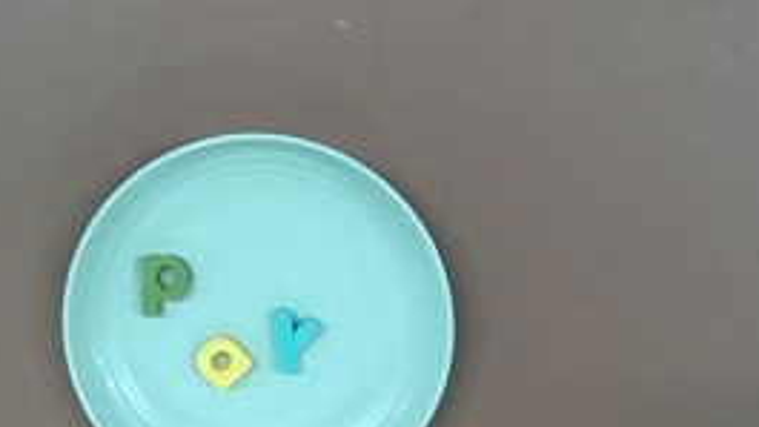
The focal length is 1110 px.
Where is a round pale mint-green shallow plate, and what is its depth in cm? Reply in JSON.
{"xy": [282, 222], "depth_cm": 57.2}
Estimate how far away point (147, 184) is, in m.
0.56
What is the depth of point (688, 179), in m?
0.57
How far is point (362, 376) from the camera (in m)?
0.59
